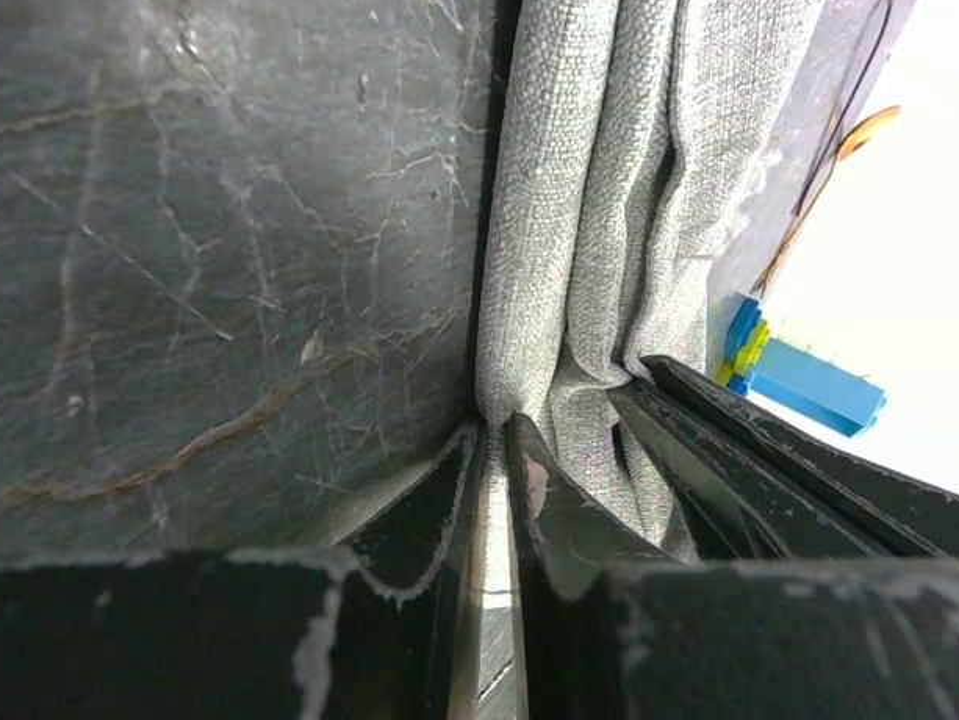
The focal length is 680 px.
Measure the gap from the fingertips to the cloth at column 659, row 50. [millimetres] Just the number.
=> 83
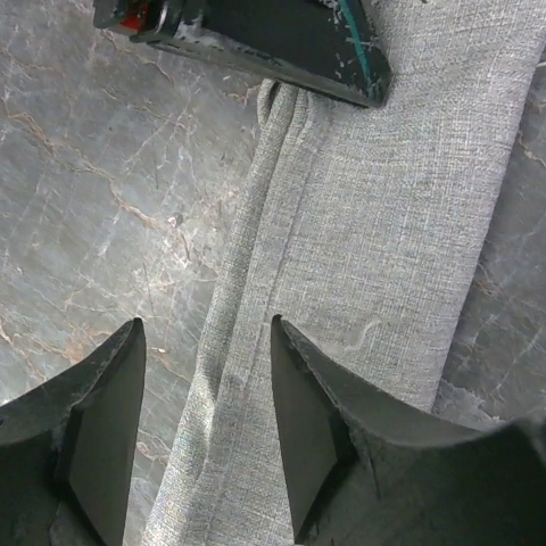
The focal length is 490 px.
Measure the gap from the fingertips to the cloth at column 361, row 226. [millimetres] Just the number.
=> 70
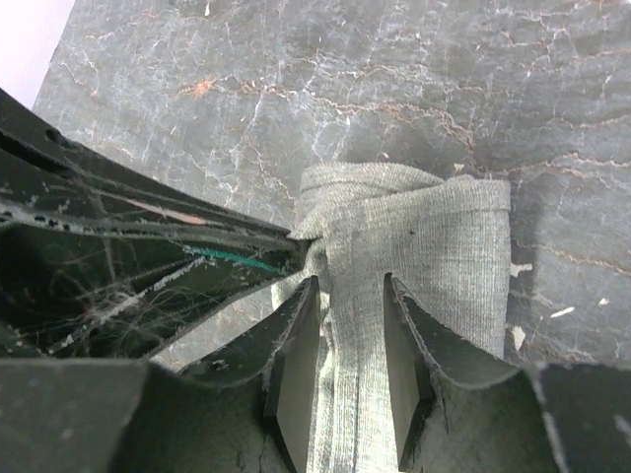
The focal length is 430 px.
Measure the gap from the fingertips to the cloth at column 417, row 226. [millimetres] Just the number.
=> 31
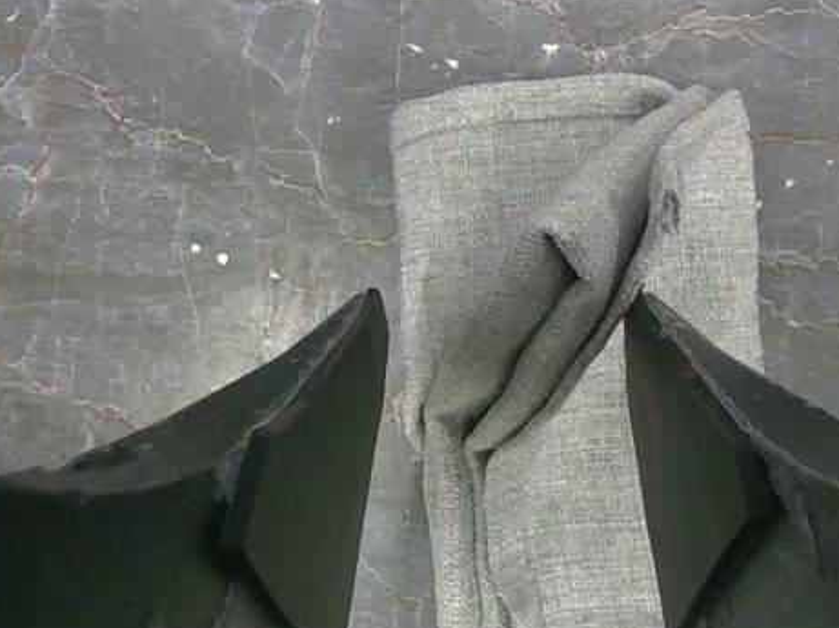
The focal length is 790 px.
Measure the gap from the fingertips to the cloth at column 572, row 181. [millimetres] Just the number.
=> 36
